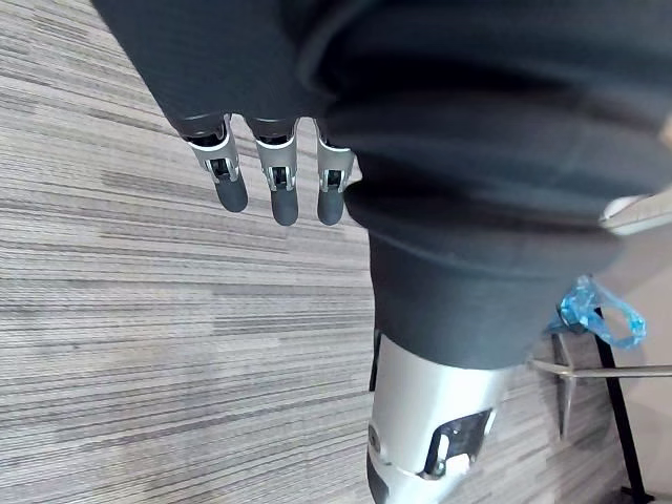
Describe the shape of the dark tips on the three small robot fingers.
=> They are short and elongated with rounded ends.
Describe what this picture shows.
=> A black and silver robotic hand is seen up close above a streaky grey floor, with some blue plastic and thin bars off to the right.
Guess how far the blue bag near column 592, row 311 is from the lens. Round it.
=> Roughly 82 cm.
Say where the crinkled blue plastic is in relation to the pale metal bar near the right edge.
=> The crinkled blue plastic is just above the pale metal bar.
